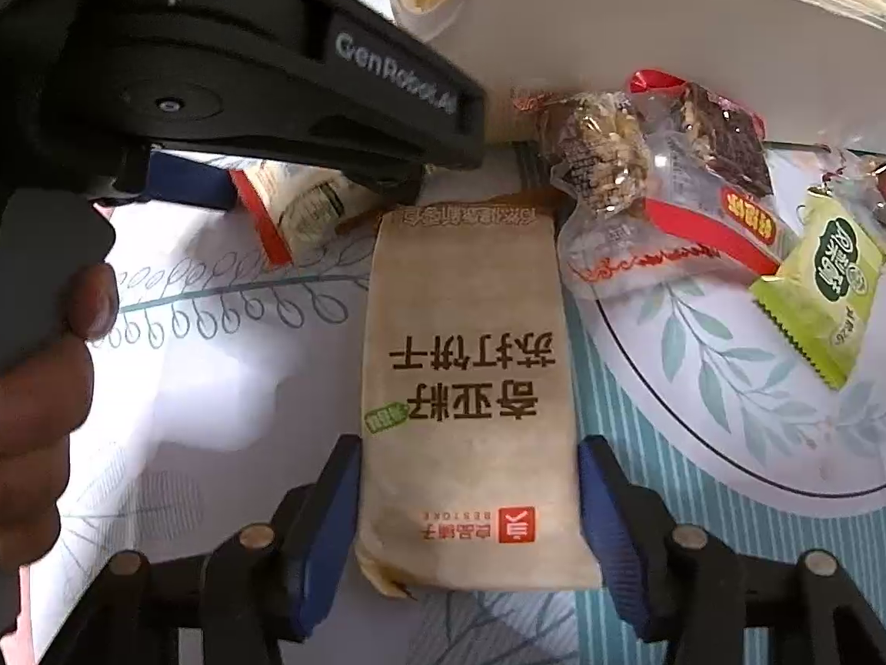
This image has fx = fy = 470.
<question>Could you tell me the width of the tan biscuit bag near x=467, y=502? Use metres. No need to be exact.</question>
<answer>0.06 m</answer>
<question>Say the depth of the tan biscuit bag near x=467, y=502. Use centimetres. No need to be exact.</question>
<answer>12 cm</answer>
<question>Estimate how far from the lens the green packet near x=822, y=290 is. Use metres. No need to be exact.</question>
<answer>0.14 m</answer>
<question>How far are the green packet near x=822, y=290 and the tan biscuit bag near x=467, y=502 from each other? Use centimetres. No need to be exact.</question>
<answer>15 cm</answer>
